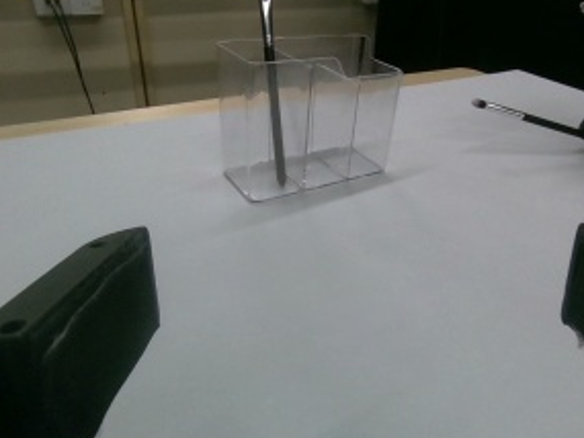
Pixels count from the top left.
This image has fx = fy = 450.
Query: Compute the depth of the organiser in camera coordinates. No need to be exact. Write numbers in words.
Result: Thirty centimetres
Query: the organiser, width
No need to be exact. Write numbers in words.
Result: Thirteen centimetres
